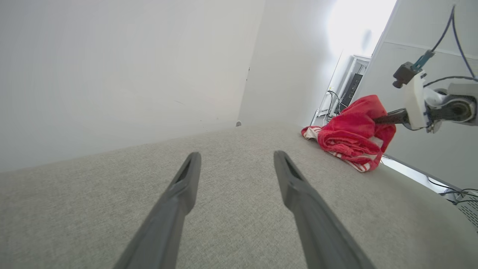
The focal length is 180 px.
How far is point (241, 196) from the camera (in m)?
0.23
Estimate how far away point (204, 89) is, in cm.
53.1
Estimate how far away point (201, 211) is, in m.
0.20
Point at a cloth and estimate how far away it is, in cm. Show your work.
Location: (356, 139)
Opposite edges: (340, 114), (369, 170)
Apparent size = sqrt((369 - 340)^2 + (170 - 114)^2) = 63 px
True size ≈ 13.5 cm
Distance = focal length * true size / apparent size = 180 * 13.5 / 63 = 38.6 cm
